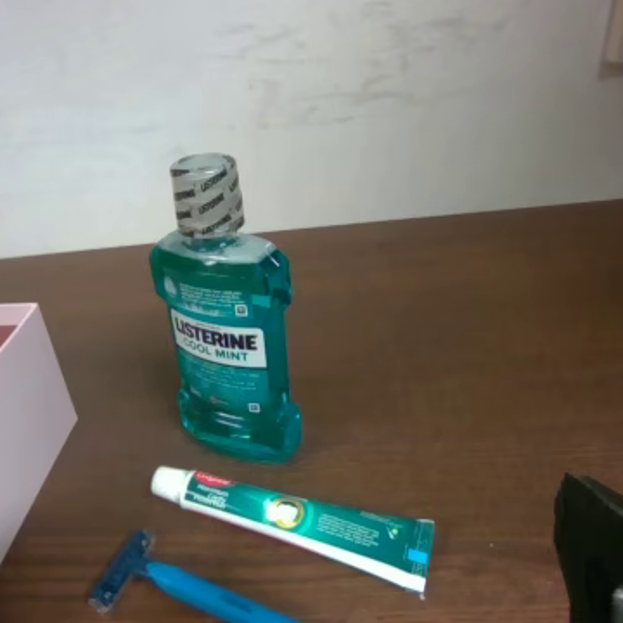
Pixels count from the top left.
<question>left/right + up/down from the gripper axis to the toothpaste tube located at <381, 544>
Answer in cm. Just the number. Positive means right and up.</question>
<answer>[+6.3, -13.7]</answer>
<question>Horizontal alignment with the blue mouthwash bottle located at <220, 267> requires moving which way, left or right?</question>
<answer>left</answer>
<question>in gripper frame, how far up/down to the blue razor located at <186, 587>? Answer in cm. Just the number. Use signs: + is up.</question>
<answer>-15.3</answer>
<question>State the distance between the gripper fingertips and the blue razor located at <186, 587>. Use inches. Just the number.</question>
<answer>7.5</answer>
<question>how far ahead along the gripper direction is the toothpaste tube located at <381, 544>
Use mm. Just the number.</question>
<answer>121</answer>
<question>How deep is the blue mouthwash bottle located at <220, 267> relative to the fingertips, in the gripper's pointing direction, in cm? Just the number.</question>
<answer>17.4</answer>
